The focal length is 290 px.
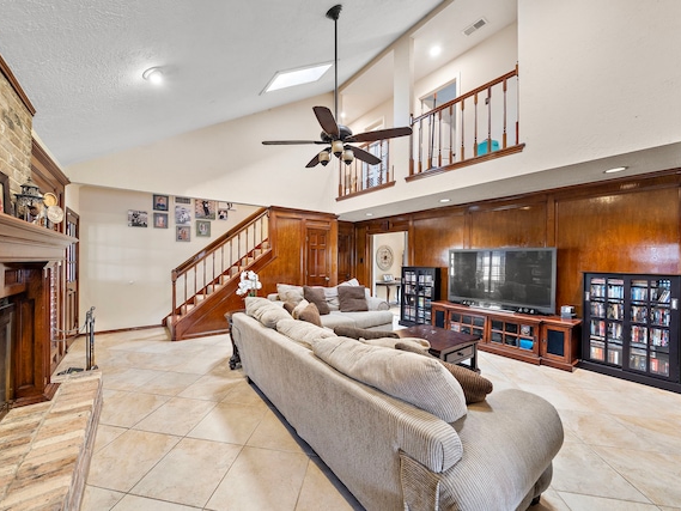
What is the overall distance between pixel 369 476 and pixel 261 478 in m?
0.75

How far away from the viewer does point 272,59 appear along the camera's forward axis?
304cm

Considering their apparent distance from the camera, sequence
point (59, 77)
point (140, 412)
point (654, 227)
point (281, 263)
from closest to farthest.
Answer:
1. point (59, 77)
2. point (140, 412)
3. point (654, 227)
4. point (281, 263)

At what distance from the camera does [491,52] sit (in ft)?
15.7

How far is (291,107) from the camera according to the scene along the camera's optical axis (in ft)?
19.3

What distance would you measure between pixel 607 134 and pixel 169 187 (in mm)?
5378

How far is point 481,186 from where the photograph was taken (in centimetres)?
358

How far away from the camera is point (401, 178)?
4.42m

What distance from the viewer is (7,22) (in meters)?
1.35

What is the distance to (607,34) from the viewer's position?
2573mm

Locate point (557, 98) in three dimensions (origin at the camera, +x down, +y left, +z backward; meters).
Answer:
(-1.49, -2.04, -2.85)

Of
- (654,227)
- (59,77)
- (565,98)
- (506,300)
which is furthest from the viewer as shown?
(506,300)

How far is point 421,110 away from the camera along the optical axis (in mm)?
6091

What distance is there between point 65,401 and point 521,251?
513cm

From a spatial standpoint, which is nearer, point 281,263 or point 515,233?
point 515,233

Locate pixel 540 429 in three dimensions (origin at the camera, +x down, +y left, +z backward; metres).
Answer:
(0.78, -0.89, -1.35)

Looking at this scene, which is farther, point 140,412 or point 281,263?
point 281,263

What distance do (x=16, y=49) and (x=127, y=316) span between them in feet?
14.7

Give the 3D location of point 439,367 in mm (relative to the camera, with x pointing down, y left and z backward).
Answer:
(458, -400, -1206)

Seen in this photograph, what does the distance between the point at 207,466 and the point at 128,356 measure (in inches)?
107

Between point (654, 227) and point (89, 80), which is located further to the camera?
point (654, 227)

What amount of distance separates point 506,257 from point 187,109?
15.1 ft

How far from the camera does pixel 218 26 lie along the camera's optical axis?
2109mm
